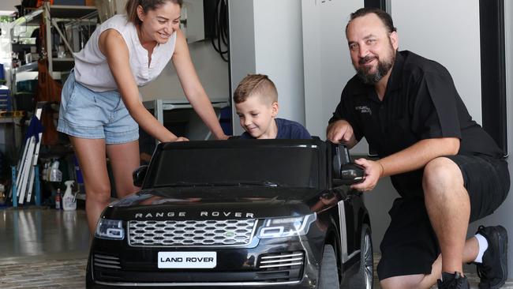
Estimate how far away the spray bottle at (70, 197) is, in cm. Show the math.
Edges: (69, 180), (69, 211)
Real size ≈ 37.8 cm
Size in the image = 211 - 180 = 31 px
Focal length ≈ 840 px
Depth = focal length · real size / size in the image = 840 · 37.8 / 31 = 1024.3 cm
